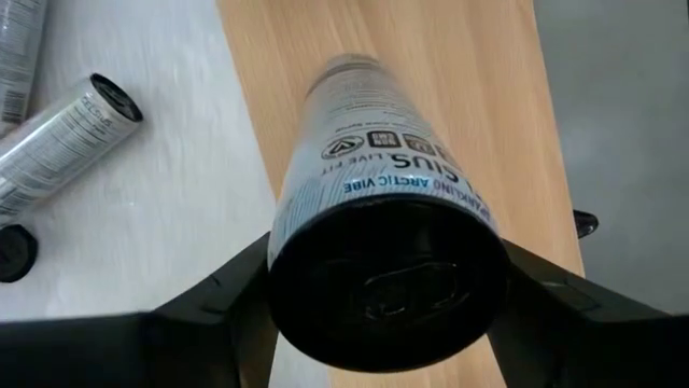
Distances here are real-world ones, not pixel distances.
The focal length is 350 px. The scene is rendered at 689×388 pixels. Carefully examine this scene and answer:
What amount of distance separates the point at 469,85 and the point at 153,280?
0.359 m

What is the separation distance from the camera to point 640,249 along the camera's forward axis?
1336 mm

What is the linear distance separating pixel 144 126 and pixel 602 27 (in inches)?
59.84

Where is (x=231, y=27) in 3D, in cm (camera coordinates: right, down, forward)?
(-6.8, -10.1, 21.2)

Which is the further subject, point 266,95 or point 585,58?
point 585,58

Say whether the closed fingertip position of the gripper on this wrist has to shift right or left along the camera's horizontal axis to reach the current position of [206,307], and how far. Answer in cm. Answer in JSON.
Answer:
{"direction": "left", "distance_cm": 3.5}

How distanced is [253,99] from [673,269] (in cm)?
180.7

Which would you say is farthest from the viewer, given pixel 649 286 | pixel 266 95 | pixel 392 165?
pixel 649 286

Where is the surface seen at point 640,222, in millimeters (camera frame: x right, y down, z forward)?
(1141, 116, 1323)

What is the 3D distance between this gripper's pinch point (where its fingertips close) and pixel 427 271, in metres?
0.035

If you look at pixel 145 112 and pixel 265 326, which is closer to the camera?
pixel 265 326

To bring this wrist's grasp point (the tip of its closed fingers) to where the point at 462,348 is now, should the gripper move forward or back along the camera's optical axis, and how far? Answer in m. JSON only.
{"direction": "back", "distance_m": 0.026}

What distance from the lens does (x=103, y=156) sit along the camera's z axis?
35.2 centimetres

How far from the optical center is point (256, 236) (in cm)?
37.5

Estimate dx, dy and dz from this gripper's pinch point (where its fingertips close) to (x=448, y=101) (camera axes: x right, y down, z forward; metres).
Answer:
(0.058, -0.077, 0.117)

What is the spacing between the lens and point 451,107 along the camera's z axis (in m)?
0.227

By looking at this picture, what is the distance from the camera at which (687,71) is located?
1.273m

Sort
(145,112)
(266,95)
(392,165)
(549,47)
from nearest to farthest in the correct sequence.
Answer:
(392,165) → (266,95) → (145,112) → (549,47)

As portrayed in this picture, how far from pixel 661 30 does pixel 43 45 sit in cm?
176.1

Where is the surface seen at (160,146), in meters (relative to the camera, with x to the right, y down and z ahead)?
(-0.186, -0.048, 0.356)

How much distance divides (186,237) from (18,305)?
0.611 ft

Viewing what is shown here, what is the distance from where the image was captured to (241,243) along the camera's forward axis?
14.73 inches

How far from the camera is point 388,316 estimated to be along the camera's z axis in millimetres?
80

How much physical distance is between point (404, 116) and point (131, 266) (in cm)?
37.1

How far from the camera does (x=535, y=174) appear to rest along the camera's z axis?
23.5 cm

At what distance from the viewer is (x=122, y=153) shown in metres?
0.354

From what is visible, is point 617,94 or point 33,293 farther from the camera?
point 617,94
